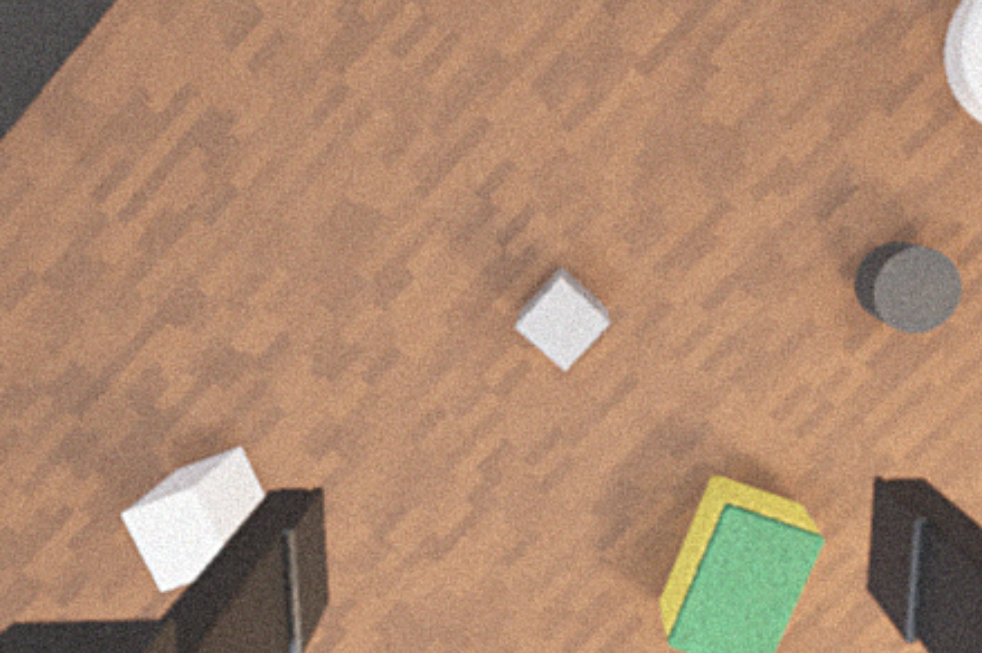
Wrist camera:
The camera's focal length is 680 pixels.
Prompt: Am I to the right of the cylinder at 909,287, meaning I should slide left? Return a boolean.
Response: False

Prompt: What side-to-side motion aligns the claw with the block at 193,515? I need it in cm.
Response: Left by 19.7 cm

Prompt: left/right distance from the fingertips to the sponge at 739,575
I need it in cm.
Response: Right by 9.5 cm

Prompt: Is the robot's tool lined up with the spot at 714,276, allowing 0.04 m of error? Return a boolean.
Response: False

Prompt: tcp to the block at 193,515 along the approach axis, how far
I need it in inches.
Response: 8.8 in

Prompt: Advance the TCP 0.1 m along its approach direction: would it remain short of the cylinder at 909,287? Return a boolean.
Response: True

